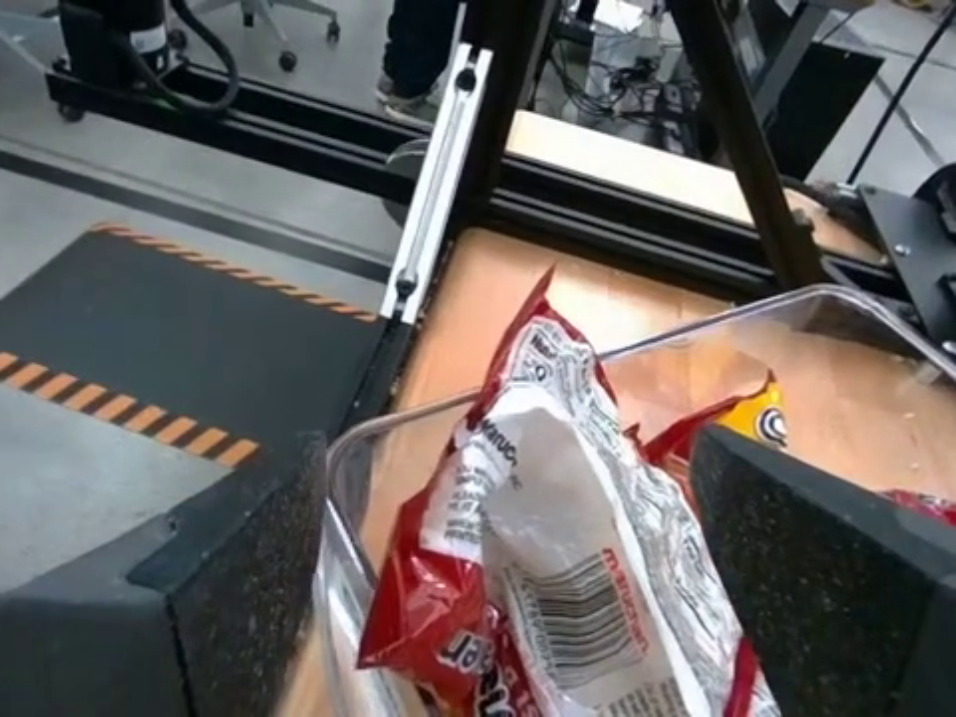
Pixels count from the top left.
**Determine whether the gripper is lined up with the red-and-white packet at (536, 536) to a tolerance of 1.7 cm. Answer yes or no.**
no

**Along the tool's pointing axis, how far past the tip is the red-and-white packet at (536, 536)? Answer in a sentence.**
It's 1.8 cm.

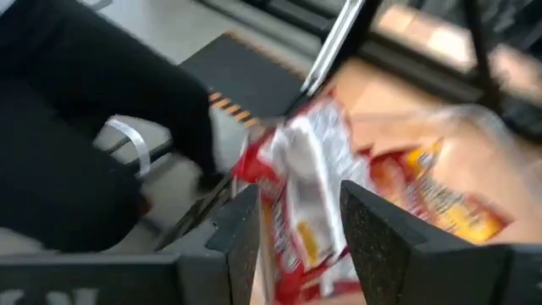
**Along the tool's pointing axis, how far past the tip is the red-and-white packet at (301, 169)? Answer in a sentence.**
It's 7.4 cm.

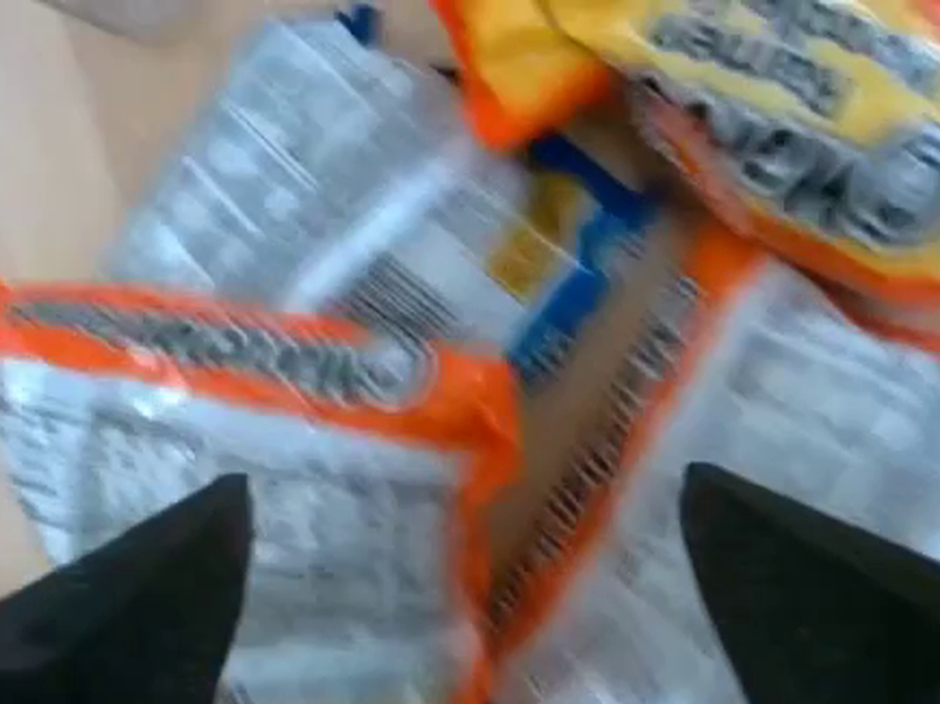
**Along the tool's pointing axis, how far past the tip is the orange-trimmed packet at (343, 512)? Answer in a sentence.**
It's 2.5 cm.

